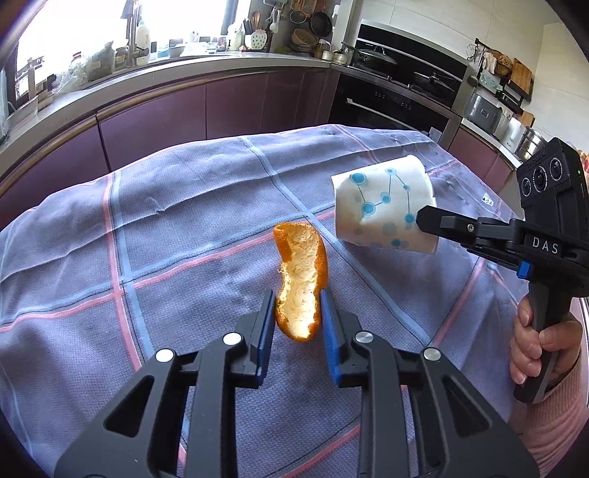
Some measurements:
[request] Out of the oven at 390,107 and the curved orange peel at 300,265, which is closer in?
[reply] the curved orange peel
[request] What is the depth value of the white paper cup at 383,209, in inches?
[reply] around 5.9 in
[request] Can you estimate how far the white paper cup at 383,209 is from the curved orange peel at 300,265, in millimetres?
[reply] around 69 mm
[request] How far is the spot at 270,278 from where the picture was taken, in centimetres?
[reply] around 15.3 cm
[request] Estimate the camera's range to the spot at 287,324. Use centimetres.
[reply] around 10.8 cm
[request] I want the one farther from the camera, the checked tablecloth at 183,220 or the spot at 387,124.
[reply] the spot at 387,124
